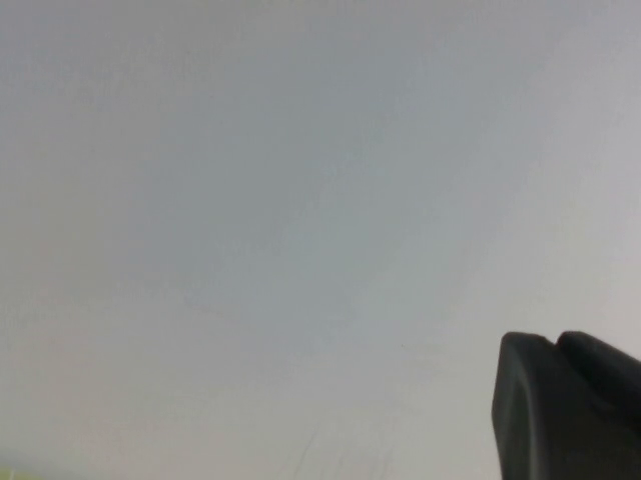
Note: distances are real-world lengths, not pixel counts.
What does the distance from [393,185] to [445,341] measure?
0.208 meters

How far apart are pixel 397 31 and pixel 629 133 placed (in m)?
0.297

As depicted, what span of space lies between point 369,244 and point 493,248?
14.9cm

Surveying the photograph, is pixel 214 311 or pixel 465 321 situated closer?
pixel 214 311

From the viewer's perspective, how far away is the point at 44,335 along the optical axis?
0.625 metres

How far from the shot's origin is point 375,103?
62.9 centimetres

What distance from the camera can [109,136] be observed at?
1.915 feet

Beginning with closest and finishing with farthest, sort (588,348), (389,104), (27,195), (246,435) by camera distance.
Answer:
(588,348)
(27,195)
(389,104)
(246,435)

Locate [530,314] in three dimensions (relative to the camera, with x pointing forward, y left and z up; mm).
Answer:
(743, -263, -81)

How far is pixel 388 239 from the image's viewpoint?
26.66 inches

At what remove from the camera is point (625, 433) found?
7.6 centimetres

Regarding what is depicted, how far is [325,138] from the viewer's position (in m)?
0.630

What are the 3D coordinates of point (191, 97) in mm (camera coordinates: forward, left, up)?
(591, 119, 147)

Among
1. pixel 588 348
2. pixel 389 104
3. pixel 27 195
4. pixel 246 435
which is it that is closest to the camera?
pixel 588 348

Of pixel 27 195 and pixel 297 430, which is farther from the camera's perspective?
pixel 297 430

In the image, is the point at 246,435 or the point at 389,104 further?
the point at 246,435

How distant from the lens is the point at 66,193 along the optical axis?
0.588 m

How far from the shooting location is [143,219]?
61.2cm

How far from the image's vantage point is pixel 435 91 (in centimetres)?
63.4

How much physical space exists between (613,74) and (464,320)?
1.039 ft

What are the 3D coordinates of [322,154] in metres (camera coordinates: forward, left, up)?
(0.634, -0.008, 0.099)

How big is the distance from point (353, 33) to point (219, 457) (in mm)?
492

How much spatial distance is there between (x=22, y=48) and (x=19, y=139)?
0.081 metres
